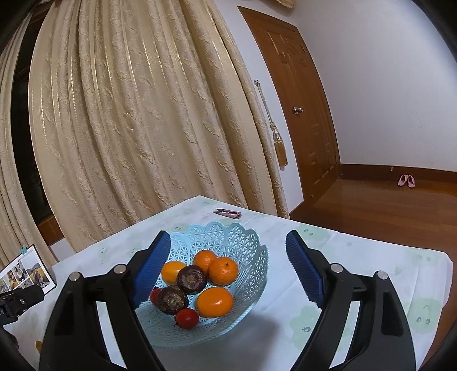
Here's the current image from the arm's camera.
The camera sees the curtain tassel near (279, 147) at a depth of 47.9 inches.
